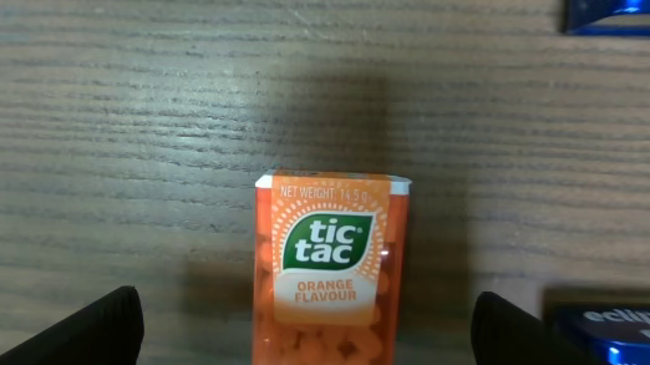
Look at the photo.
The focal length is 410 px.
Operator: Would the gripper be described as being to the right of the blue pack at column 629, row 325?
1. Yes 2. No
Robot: 2
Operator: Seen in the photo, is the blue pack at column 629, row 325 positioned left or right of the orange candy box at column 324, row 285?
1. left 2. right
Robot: 2
